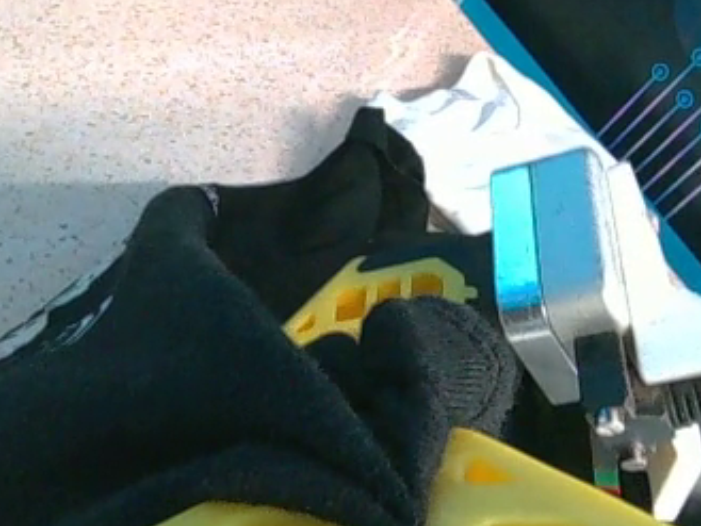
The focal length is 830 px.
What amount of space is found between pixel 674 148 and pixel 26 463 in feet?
2.535

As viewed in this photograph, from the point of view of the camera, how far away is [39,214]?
47.5 cm

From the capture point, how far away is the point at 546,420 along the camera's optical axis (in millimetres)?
201

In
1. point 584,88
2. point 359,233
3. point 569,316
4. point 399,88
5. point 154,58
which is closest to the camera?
point 569,316

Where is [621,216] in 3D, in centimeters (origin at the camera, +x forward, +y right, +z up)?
(16.1, 5.3, 0.9)

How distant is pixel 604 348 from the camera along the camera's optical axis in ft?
0.494

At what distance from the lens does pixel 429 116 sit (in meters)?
0.638

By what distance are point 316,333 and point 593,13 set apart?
686mm

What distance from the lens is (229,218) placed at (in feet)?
1.714

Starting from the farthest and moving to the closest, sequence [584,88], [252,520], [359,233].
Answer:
1. [584,88]
2. [359,233]
3. [252,520]

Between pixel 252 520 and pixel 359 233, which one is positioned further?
pixel 359 233

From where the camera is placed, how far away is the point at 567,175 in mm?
163

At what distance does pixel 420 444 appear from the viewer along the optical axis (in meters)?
0.083

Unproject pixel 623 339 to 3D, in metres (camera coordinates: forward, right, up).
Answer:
(0.152, 0.050, -0.014)

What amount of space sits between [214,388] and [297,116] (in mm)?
550

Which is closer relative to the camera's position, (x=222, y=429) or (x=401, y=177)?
(x=222, y=429)

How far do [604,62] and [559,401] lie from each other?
721 mm

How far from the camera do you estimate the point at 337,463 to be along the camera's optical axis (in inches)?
3.13

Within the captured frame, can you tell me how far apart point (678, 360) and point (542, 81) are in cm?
75.3

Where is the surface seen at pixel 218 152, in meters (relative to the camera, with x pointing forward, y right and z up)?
(0.567, -0.089, 0.076)

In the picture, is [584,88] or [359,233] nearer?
[359,233]

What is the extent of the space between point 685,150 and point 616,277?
68.6cm

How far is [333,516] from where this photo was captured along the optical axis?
2.92 inches
